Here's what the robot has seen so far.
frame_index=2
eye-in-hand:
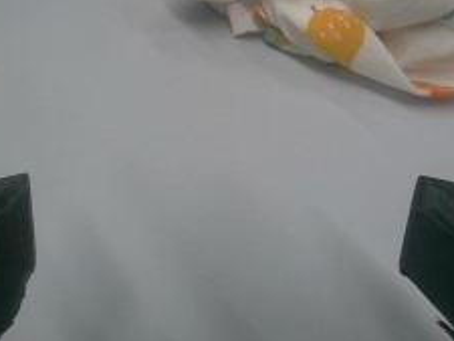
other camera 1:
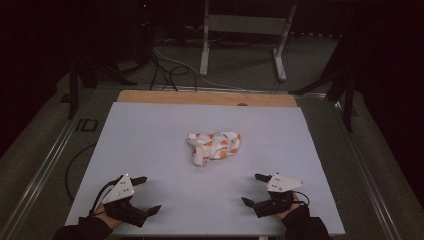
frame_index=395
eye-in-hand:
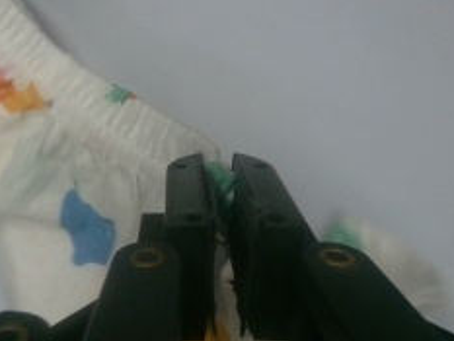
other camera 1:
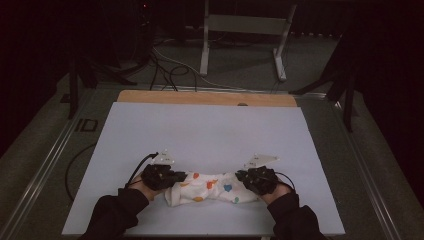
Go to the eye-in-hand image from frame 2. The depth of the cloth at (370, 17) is 20.4 cm.
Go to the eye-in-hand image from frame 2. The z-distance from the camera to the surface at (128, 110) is 19.7 cm.
